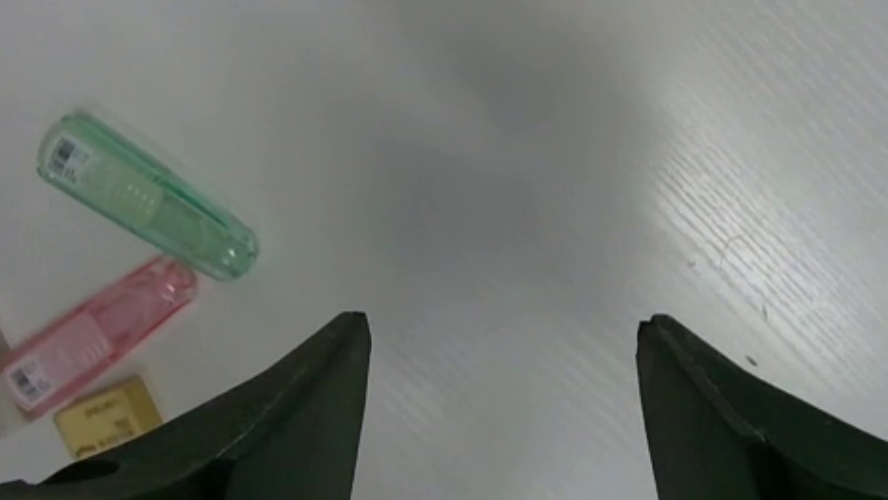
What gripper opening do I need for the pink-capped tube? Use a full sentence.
The pink-capped tube measures 1 inch across.

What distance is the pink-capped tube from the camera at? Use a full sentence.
The camera sees the pink-capped tube at a depth of 11 inches.

